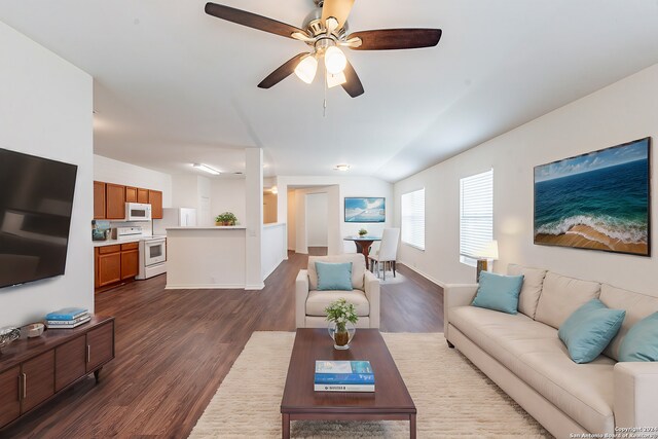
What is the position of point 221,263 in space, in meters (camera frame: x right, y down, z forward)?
(-1.98, 0.82, 5.61)

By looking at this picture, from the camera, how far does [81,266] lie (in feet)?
8.54

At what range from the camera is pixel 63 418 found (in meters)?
2.01

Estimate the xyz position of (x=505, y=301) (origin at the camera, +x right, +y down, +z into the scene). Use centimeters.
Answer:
(161, 75, 279)

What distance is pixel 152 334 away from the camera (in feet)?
11.3

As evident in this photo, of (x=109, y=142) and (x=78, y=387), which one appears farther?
(x=109, y=142)

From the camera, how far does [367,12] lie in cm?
184

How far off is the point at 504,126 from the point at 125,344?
4837mm

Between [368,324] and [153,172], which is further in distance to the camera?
[153,172]

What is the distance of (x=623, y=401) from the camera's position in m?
1.39

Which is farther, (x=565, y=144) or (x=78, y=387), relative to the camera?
(x=565, y=144)

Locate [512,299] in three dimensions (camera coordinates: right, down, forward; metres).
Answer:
(1.69, 0.74, 2.79)

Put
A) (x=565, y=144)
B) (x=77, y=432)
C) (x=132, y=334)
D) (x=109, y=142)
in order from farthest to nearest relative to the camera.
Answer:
(x=109, y=142) > (x=132, y=334) > (x=565, y=144) > (x=77, y=432)

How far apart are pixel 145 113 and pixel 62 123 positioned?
1.29 meters

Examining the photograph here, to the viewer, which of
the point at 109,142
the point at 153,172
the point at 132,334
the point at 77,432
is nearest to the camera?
the point at 77,432

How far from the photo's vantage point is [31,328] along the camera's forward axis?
2.02 meters

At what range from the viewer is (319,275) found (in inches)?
141

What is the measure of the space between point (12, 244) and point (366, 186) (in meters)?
7.82

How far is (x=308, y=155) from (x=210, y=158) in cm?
206

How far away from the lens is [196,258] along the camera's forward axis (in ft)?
18.4

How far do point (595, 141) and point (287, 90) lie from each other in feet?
9.10

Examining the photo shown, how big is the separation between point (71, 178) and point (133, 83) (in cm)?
104

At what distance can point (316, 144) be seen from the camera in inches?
204
